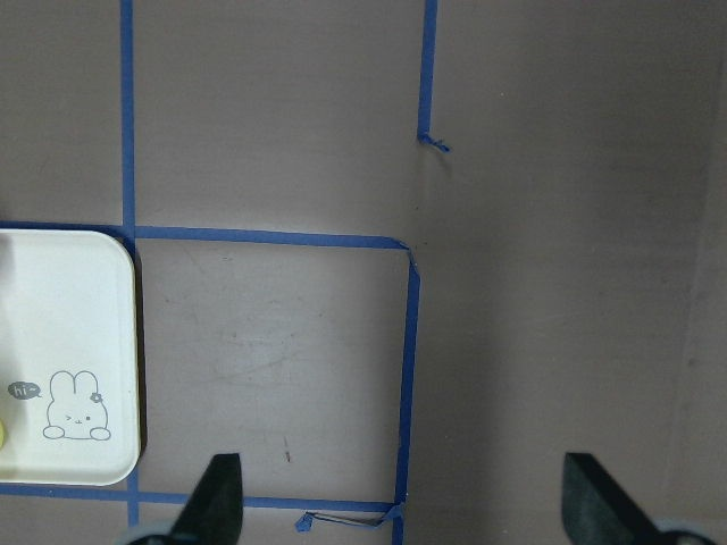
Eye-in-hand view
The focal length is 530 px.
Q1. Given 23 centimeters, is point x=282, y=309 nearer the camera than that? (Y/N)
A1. N

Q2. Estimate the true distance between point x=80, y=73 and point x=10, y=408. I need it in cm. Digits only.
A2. 29.3

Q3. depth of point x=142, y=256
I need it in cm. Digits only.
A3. 44.2

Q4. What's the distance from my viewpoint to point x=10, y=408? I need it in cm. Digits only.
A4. 45.9

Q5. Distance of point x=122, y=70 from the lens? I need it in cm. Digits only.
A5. 42.1

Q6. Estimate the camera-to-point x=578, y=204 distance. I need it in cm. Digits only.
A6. 43.6

